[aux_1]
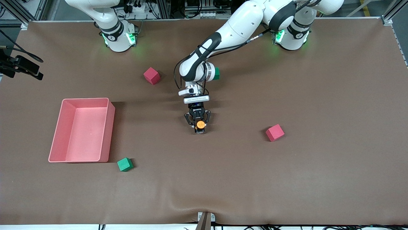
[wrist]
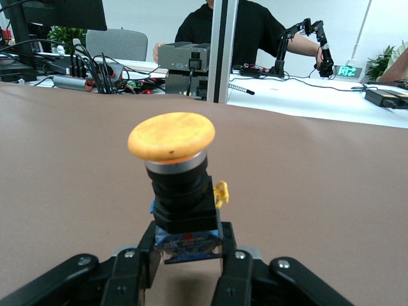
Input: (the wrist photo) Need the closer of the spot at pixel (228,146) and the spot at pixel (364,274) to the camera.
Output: The spot at pixel (364,274)
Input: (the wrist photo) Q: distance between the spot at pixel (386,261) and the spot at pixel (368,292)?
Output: 4.0 centimeters
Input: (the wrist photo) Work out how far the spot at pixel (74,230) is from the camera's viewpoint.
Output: 19.5 centimeters
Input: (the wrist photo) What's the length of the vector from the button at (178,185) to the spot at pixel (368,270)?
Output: 16.6 centimeters
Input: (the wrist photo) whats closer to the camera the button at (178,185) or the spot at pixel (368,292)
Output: The button at (178,185)
